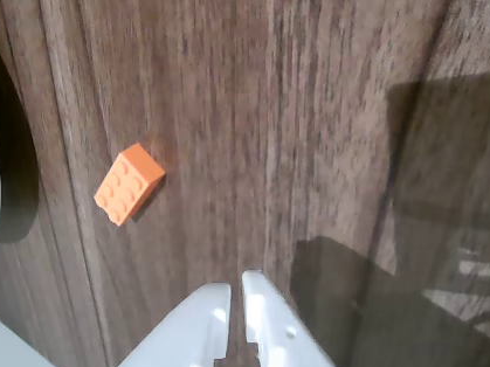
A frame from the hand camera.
Seen from the camera, the lego block at 133,177 lies at a depth of 161 mm.
The span of the lego block at 133,177 from edge to edge is 20 mm.
